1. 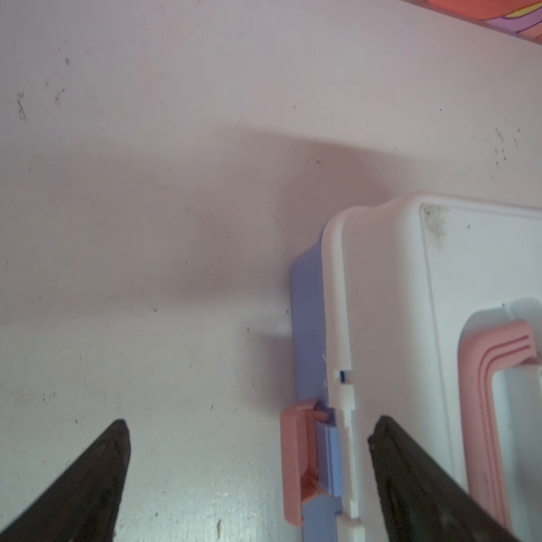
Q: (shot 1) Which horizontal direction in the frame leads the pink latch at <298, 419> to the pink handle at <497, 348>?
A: right
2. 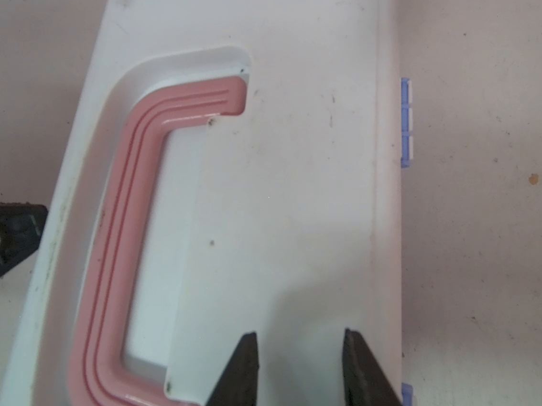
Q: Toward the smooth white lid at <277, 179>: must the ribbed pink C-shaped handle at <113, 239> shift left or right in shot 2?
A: right
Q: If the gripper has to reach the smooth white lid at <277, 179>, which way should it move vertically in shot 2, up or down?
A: up
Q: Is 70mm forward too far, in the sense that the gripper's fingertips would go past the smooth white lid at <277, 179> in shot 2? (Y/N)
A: Y.
